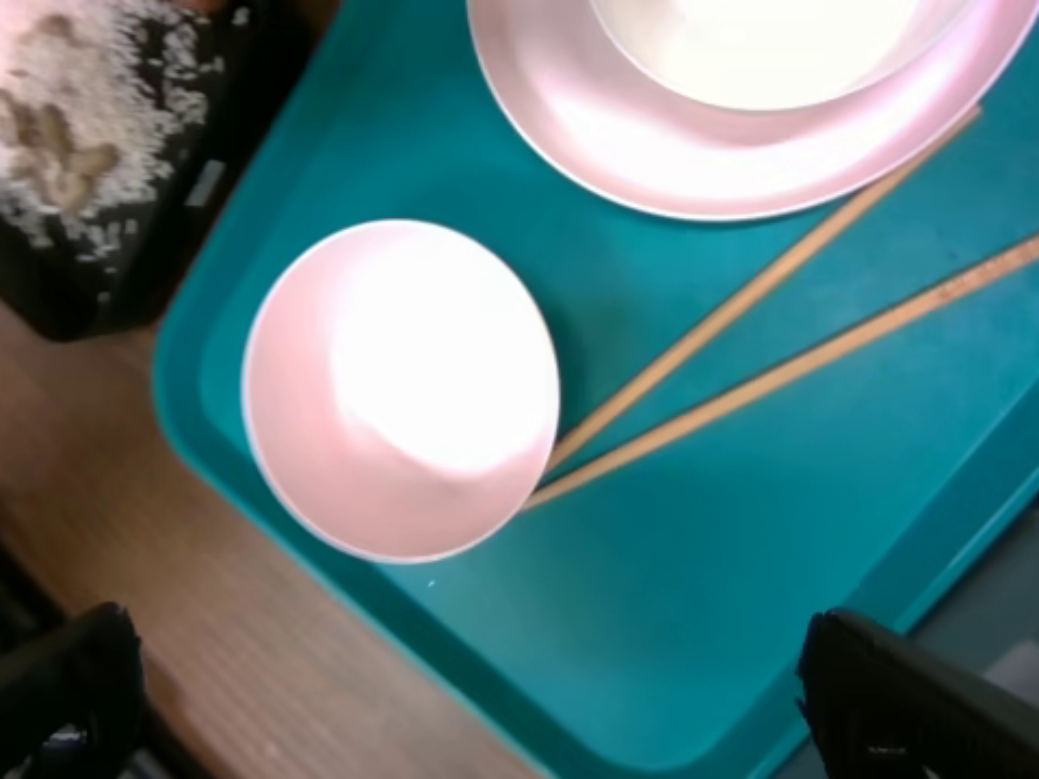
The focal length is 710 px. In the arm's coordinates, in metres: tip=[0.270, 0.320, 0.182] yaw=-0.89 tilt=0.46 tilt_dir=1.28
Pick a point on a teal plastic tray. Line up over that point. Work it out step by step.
Teal plastic tray: at (611, 626)
Going straight down, the gripper lands at: (603, 454)
Error right in the picture: about 0.003 m
Error up in the picture: about -0.067 m
Picture right, in the arm's axes = (cos(yaw), sin(yaw)) = (cos(-0.89), sin(-0.89)) = (0.629, -0.777)
Picture up, in the arm's axes = (-sin(yaw), cos(yaw)) = (0.777, 0.629)
Move = error right * picture right + error up * picture up = 0.003 * (0.629, -0.777) + (-0.067) * (0.777, 0.629) = (-0.050, -0.044) m
Target = tip + move = (0.270, 0.320) + (-0.050, -0.044) = (0.220, 0.276) m
Distance to move = sqrt((-0.050)^2 + (-0.044)^2) = 0.067 m
Lined up to begin with (within 0.02 m)? 0.067 >= 0.02, so no
